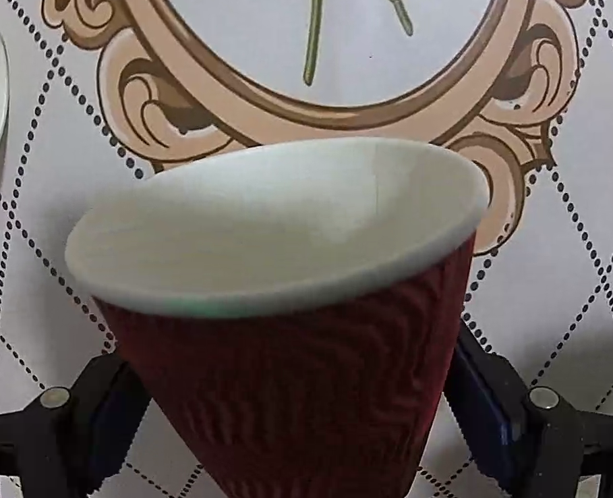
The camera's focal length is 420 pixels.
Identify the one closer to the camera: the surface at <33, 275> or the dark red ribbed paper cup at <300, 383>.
The dark red ribbed paper cup at <300, 383>, it seems.
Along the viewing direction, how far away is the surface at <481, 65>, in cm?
11.9 centimeters or so.
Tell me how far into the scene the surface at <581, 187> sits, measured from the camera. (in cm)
The surface at <581, 187> sits about 13.2 centimeters away.
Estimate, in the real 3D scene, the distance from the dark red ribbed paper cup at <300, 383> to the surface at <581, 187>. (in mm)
I'd say 134 millimeters.
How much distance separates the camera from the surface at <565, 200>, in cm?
It's 13.4 centimeters away.
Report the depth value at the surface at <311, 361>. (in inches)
I'd estimate 2.3 inches.
